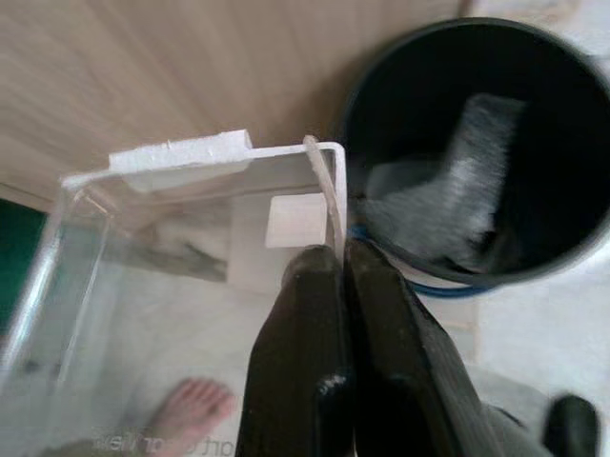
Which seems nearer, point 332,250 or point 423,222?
point 332,250

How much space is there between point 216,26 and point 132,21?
7.2cm

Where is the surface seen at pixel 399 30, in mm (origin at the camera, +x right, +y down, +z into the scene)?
(110, -237, 468)

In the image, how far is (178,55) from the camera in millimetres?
363

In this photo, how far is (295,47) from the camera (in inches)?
16.56

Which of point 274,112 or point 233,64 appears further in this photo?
point 274,112

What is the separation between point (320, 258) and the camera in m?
0.078

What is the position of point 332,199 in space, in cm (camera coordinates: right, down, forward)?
(0.6, -0.7, 10.0)

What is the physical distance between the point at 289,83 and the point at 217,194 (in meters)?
0.368

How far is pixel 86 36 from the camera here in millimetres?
305

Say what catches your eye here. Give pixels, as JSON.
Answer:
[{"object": "clear plastic container", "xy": [182, 248]}]

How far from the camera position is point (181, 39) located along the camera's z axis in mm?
347

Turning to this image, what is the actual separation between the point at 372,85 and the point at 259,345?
0.417 meters

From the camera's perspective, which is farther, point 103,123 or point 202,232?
point 103,123

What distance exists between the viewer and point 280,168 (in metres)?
0.127

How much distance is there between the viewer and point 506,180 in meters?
0.531

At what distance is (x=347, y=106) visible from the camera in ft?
1.306

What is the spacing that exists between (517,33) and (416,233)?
0.809ft
